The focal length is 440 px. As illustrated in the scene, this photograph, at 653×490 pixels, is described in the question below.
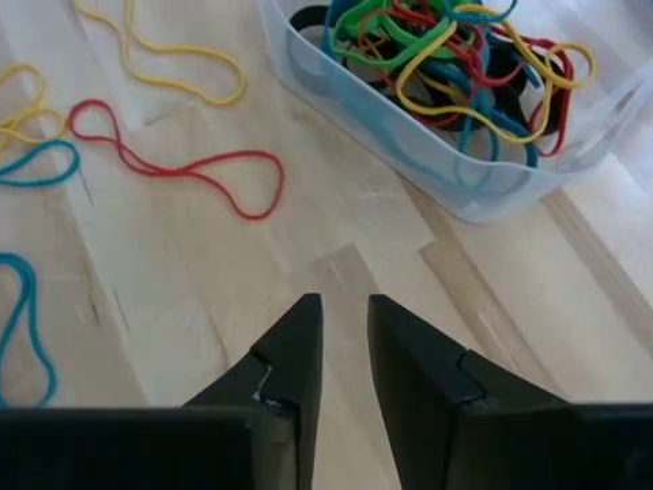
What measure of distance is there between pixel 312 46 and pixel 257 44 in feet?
0.270

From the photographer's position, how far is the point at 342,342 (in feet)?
0.765

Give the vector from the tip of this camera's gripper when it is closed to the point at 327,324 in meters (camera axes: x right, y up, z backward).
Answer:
(-0.007, -0.024, -0.126)

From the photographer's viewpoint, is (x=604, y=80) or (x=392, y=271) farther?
(x=604, y=80)

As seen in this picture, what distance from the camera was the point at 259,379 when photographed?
2.56 inches

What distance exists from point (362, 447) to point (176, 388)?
0.097m

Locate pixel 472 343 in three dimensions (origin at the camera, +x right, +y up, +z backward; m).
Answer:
(0.077, -0.052, -0.238)

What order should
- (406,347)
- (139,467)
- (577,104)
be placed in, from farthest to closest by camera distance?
(577,104)
(406,347)
(139,467)

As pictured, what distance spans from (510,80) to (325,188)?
122mm

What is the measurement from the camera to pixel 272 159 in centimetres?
26.4

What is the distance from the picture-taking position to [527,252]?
0.841 ft

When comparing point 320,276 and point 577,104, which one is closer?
point 320,276

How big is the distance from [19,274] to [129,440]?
0.248 m

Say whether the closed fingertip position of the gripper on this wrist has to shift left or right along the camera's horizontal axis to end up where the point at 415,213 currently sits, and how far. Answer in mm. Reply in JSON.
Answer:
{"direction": "right", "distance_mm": 44}

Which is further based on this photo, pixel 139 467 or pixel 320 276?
pixel 320 276

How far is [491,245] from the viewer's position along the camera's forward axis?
0.256 metres

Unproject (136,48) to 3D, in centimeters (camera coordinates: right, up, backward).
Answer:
(-12.3, 12.8, -28.2)

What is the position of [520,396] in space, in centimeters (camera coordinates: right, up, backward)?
(2.7, -2.1, -6.3)

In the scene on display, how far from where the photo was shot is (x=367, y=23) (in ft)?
0.781

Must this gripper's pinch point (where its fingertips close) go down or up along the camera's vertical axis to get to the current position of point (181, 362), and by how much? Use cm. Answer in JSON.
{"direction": "down", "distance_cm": 4.2}

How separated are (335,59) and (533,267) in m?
0.163

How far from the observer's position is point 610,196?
0.891 feet

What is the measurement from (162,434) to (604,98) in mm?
344

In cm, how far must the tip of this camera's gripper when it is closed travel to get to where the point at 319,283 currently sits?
13.3

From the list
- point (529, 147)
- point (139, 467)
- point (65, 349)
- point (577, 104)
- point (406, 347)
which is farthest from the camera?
point (577, 104)

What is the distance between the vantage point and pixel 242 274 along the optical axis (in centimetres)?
24.1

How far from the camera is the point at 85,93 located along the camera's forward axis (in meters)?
0.269
